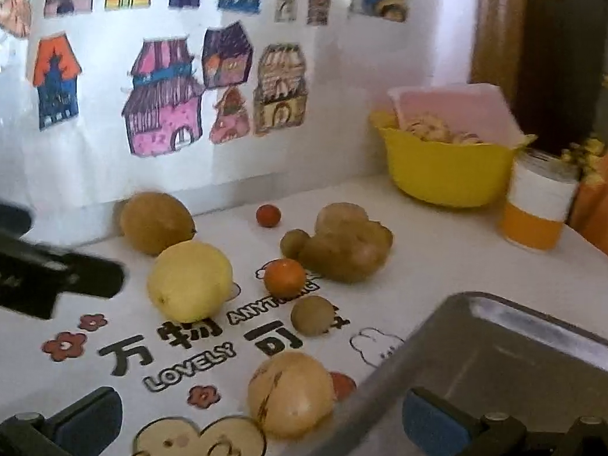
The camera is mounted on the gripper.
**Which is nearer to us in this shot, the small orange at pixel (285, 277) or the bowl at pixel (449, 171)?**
The small orange.

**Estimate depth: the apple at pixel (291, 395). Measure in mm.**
I'd estimate 213 mm.

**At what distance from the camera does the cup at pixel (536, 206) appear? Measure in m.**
I'd say 0.408 m.

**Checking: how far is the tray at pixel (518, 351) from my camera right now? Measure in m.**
Depth: 0.287 m.

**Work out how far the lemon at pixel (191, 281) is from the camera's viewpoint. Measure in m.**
About 0.280 m.

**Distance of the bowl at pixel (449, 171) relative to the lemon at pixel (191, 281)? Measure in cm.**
My estimate is 34.1 cm.

